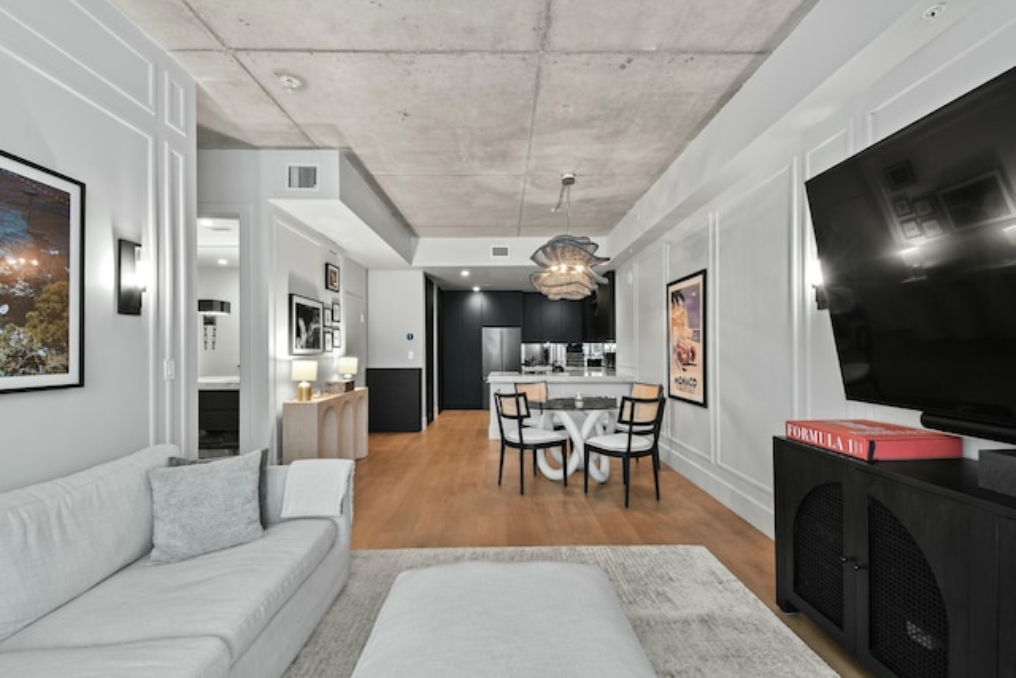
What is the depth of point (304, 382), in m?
4.801
